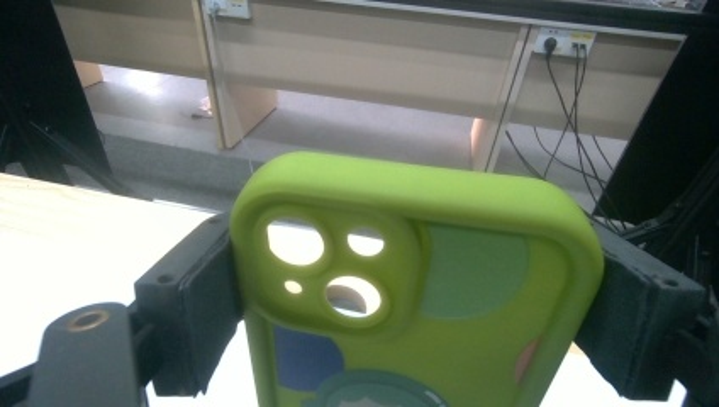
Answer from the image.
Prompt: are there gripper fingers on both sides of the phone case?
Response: Yes, one on each side.

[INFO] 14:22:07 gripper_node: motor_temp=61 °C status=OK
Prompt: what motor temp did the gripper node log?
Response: The gripper node logged a motor temp of 61 °C.

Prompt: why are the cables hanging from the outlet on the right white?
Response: They're not white, they're black.

Prompt: What distance separates the lime-green phone case near <441, 297> from the camera? I need it in centimeters. No need to be exact. Leave out the unit.
Response: 8

Prompt: Compute the depth of the spot at pixel <195, 206> in camera coordinates. I need it in centimeters. No need to be exact. Leave out the unit.
Response: 142

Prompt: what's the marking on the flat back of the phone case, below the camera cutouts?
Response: It has rounded colored patches, including a dark blue one and green ones.

Prompt: What's the depth of the spot at pixel <618, 43> in this frame? I need it in centimeters. No need to be exact. Leave out the unit.
Response: 116

